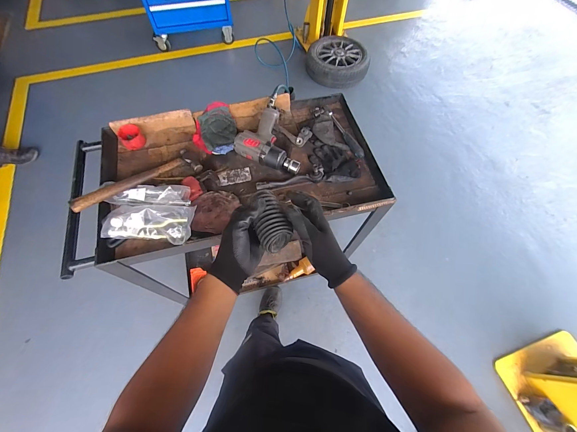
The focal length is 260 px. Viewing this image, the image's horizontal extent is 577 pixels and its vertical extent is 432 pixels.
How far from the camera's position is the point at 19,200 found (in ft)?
5.685

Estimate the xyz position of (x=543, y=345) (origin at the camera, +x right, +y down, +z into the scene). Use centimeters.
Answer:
(135.7, 69.2, 136.0)

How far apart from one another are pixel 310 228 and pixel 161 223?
1.509ft

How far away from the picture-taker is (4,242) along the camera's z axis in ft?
5.204

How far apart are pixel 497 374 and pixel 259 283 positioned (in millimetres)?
1326

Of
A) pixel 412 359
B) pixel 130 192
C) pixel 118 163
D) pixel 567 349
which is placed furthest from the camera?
pixel 567 349

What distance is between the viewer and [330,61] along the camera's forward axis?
2.282 metres

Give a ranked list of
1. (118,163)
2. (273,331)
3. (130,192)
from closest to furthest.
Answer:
(130,192) < (118,163) < (273,331)

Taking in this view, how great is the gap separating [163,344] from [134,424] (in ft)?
0.299

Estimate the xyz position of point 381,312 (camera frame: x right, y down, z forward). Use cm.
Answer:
(13.3, 13.8, 36.6)

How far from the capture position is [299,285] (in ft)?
4.808

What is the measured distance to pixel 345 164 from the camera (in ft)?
2.666

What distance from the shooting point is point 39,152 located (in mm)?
1946

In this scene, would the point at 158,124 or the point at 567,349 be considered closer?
the point at 158,124

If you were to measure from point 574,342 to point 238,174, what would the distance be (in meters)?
1.972

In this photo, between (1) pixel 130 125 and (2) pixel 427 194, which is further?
(2) pixel 427 194

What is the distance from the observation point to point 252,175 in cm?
80.3

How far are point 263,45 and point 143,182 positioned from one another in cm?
233.6

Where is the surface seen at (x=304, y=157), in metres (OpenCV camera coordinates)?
(0.053, -0.192, 0.840)

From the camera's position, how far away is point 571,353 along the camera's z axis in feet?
4.520

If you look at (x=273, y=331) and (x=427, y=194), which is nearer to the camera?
(x=273, y=331)

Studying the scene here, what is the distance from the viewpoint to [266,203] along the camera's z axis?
0.446 meters

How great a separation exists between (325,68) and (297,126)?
67.54 inches
